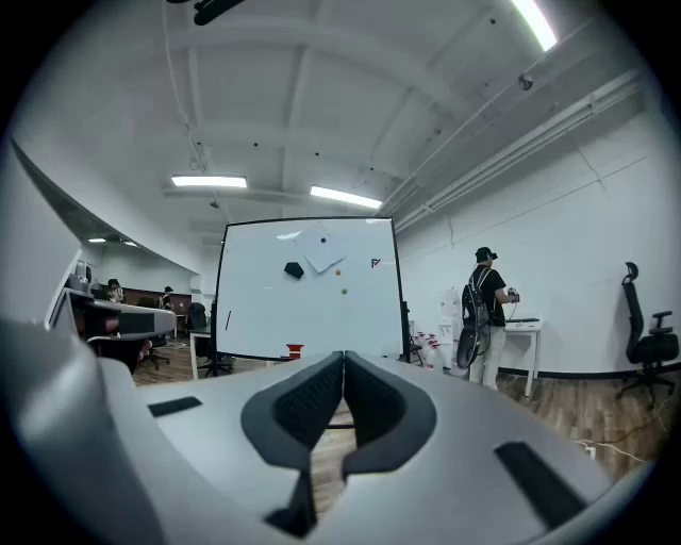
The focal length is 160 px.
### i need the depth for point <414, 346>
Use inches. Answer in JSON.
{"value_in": 96.7}

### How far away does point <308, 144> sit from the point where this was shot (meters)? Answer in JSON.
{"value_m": 2.396}

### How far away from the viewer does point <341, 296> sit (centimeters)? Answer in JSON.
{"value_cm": 94.6}

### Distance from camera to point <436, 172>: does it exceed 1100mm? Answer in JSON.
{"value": true}

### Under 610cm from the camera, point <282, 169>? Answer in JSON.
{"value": true}

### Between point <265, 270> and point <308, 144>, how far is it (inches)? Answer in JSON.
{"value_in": 105.9}

